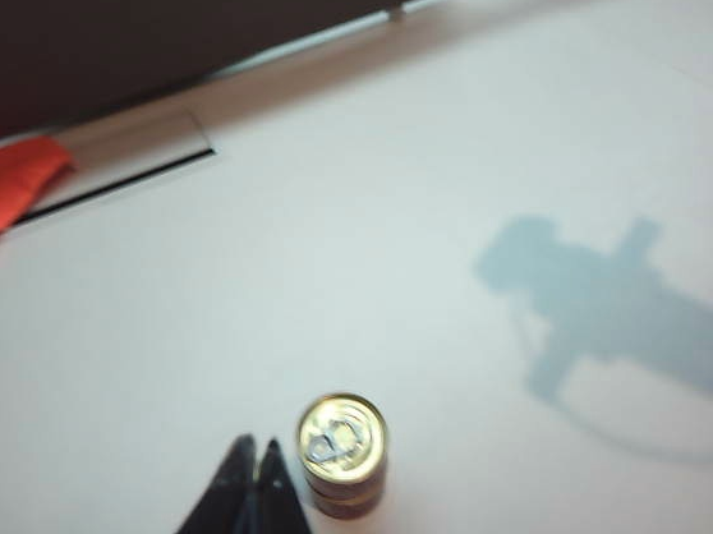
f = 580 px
* **L/R of the can @ (343, 428) w.r.t. gripper:** right
* **the can @ (343, 428) forward offset from fingertips along the tool axis:** 18 centimetres
